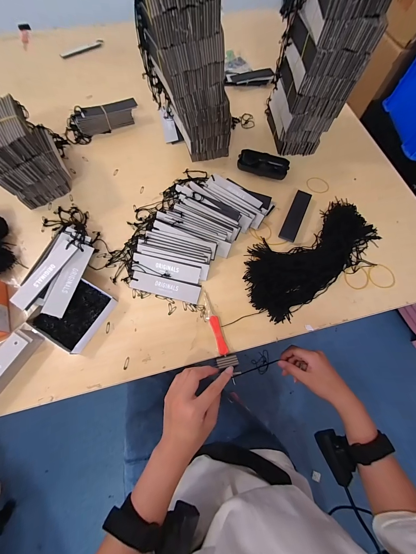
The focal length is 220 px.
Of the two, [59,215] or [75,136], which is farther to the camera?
[75,136]

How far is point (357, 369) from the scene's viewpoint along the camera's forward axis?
1.123m

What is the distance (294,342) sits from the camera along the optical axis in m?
1.063

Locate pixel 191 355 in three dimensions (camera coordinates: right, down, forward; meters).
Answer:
(-0.027, 0.130, 0.368)

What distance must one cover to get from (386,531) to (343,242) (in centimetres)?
41.7

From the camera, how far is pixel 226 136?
47.3cm

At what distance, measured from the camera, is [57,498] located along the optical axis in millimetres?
882

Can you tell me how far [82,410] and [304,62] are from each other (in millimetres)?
1267

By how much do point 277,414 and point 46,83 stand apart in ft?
4.569

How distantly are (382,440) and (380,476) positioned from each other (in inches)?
1.87

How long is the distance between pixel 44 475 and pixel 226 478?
3.179 feet

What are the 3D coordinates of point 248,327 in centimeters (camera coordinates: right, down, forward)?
(6.9, 8.8, 38.5)

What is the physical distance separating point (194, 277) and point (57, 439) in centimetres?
102.6

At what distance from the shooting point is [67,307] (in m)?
0.368

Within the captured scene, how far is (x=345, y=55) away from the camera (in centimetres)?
35.8

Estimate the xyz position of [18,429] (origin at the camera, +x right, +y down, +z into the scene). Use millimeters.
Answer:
(-767, 616, 901)

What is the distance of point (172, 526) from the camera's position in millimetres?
296

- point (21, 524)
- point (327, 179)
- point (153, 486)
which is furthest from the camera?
point (21, 524)

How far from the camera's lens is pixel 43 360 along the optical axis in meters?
0.363

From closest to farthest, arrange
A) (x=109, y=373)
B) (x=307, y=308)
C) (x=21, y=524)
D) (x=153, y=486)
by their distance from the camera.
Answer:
(x=153, y=486), (x=109, y=373), (x=307, y=308), (x=21, y=524)

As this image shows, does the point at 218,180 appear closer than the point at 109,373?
No

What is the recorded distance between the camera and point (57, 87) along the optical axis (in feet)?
1.964

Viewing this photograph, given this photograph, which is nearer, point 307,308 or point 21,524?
point 307,308
